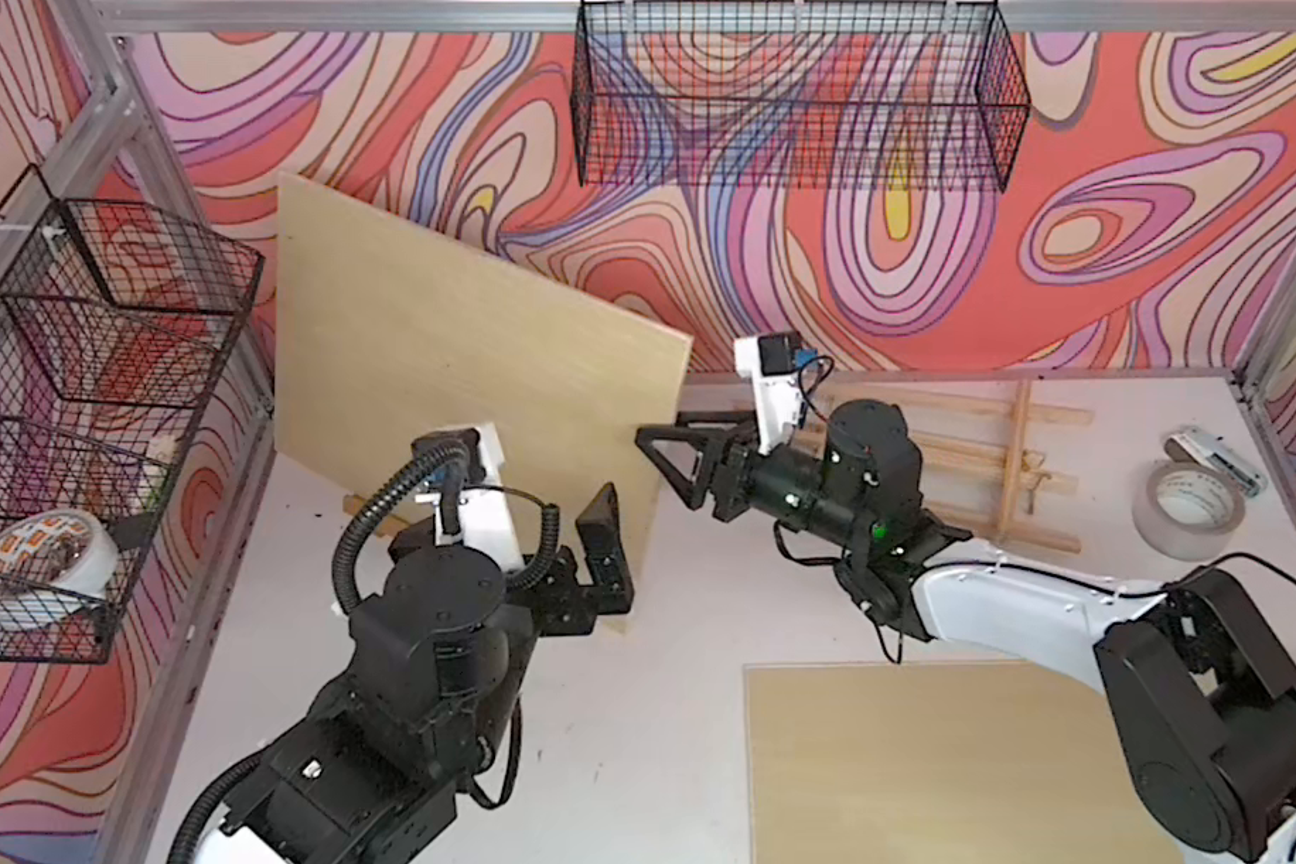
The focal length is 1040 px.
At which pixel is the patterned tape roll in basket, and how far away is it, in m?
(75, 552), 0.727 m
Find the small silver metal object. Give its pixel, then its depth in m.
(1196, 446), 1.128 m
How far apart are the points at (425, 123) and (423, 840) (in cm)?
74.6
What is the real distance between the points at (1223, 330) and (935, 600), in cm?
73.6
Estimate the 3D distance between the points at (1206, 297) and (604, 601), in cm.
88.9
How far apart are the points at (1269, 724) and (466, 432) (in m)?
0.460
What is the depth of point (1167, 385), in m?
1.255
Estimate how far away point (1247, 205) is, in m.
1.097
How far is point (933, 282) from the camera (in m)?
1.174
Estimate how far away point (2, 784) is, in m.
0.817
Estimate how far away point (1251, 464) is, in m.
1.132
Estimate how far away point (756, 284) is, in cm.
117.4
